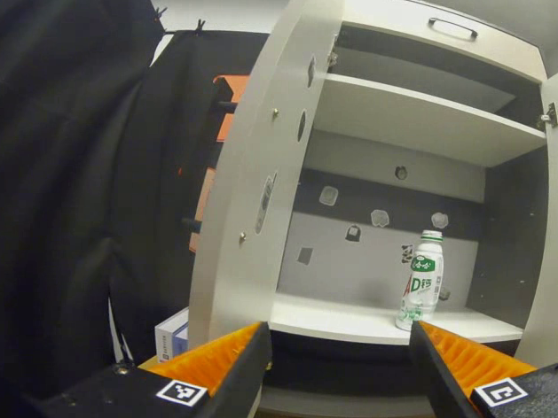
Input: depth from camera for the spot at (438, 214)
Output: Maybe 24.5 inches.
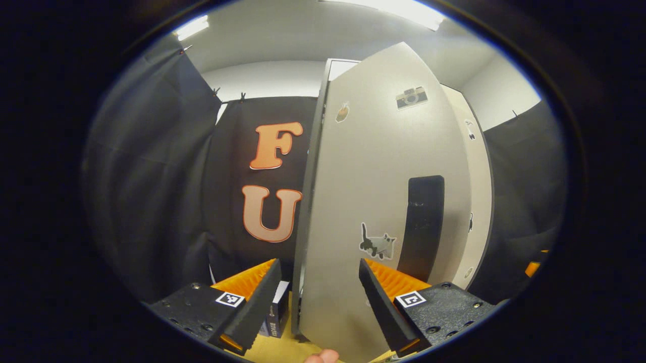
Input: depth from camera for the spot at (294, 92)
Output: Maybe 38.3 inches.
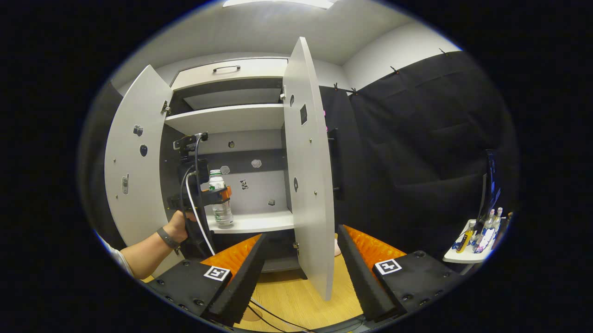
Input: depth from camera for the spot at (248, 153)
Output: Maybe 31.0 inches.
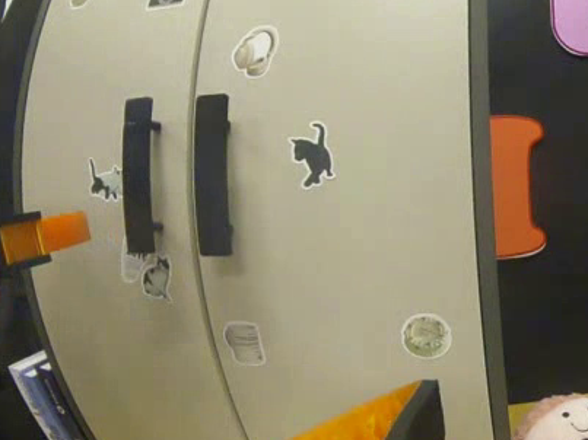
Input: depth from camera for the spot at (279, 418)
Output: Maybe 17.7 inches.
